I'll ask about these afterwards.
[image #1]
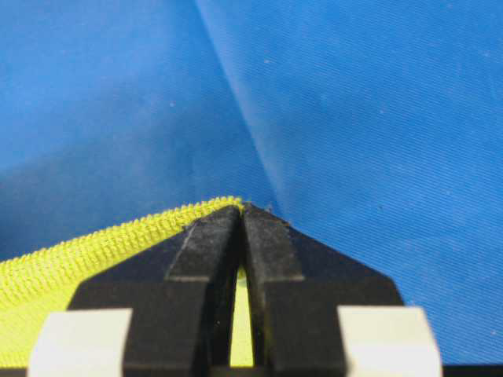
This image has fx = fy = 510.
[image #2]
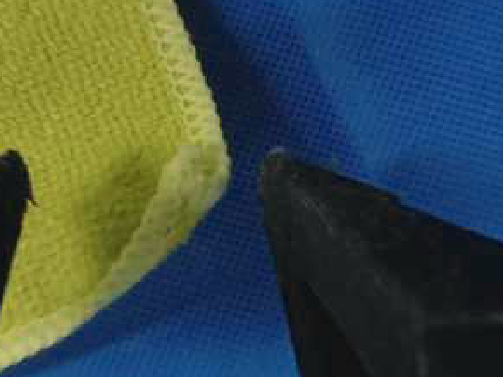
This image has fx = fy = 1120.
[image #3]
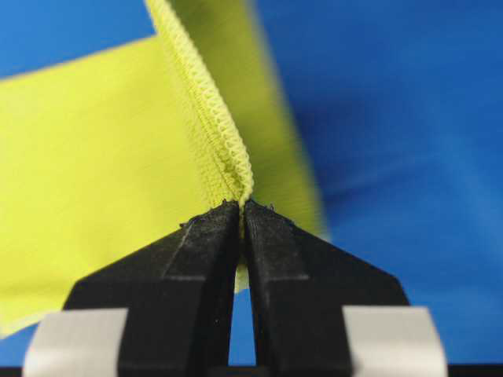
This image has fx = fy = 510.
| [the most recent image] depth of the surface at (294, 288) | 8.4cm. |
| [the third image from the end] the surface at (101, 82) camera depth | 26.7cm. |
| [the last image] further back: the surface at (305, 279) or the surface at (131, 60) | The surface at (131, 60). |
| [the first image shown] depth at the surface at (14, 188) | 25.5cm. |
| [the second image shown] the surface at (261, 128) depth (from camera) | 19.7cm. |
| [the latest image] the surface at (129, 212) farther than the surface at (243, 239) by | 10.2cm. |
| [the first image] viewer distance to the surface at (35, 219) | 25.2cm. |
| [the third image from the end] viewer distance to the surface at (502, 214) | 25.3cm. |
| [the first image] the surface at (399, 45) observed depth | 27.2cm. |
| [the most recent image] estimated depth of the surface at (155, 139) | 25.2cm. |
